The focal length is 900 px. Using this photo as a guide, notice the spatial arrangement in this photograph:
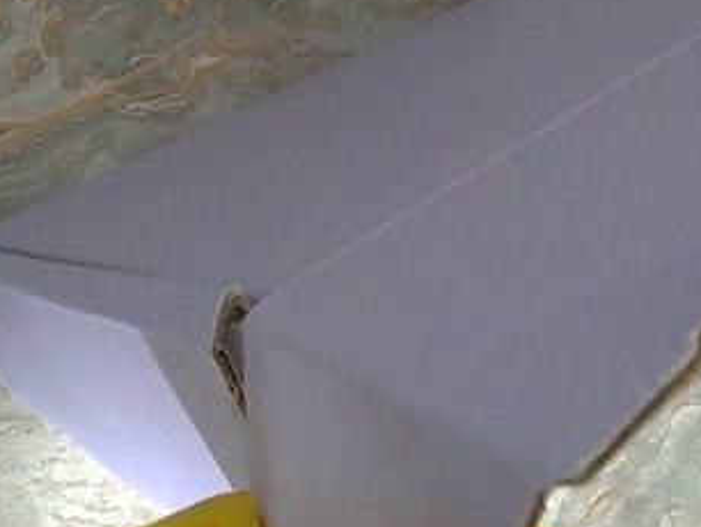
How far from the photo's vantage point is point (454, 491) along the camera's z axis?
6.8 cm

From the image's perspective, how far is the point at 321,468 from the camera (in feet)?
0.274

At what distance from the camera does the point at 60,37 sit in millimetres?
209

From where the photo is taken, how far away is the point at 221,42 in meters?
0.233

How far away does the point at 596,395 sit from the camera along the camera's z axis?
68 mm

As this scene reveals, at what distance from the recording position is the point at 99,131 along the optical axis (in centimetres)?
21.7

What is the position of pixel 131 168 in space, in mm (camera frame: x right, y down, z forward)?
(-51, -22, 208)

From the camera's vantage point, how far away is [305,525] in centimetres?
8.7

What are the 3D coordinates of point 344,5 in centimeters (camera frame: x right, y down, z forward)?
(-0.2, -7.4, 25.4)

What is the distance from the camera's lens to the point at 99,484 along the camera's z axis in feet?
0.734

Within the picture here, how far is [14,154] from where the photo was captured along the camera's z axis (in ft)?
0.674

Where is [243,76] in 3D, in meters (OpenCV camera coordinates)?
(-0.029, -0.050, 0.239)
